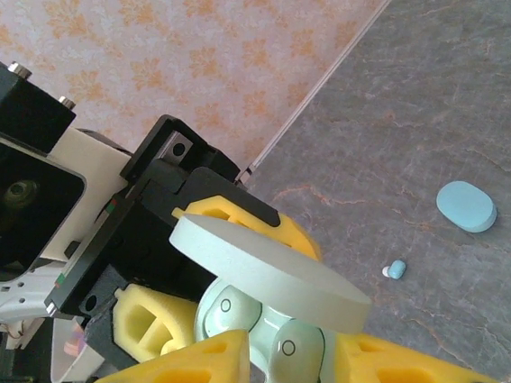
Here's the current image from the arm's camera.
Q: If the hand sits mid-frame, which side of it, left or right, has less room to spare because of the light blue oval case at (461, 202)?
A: right
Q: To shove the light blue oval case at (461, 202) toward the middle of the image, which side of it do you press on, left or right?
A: right
